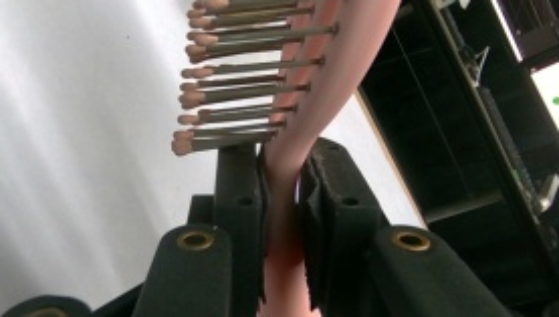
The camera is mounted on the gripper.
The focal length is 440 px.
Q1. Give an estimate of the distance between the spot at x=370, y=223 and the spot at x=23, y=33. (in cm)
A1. 12.8 centimeters

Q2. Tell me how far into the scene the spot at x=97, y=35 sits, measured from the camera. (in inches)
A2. 6.6 inches

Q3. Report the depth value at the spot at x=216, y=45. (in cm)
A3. 9.0 centimeters

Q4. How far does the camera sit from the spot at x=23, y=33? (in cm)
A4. 13.8 centimeters

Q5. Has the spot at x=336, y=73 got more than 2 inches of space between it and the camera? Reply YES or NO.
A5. YES

